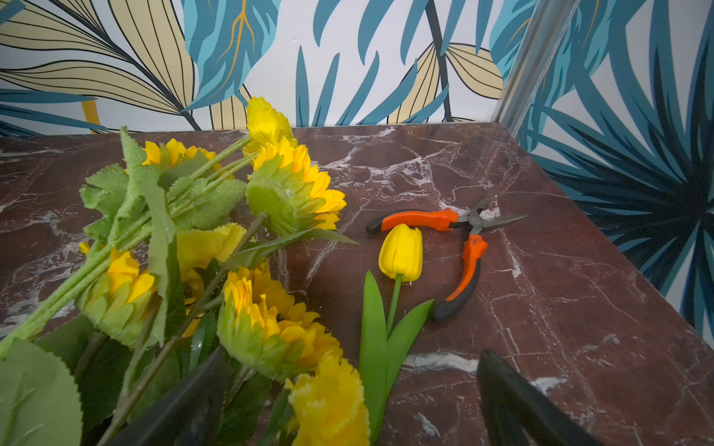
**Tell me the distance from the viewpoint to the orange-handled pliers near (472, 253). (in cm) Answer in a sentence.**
The orange-handled pliers near (472, 253) lies at roughly 22.0 centimetres from the camera.

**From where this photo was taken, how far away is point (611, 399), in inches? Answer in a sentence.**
Measured from the camera, point (611, 399) is 6.6 inches away.

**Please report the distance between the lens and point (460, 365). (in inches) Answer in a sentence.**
The camera sees point (460, 365) at a depth of 7.1 inches.

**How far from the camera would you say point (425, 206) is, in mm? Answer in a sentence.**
In camera coordinates, point (425, 206) has a depth of 286 millimetres.

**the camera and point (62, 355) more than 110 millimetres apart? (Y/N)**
Y

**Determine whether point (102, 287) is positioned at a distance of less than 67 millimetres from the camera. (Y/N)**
N

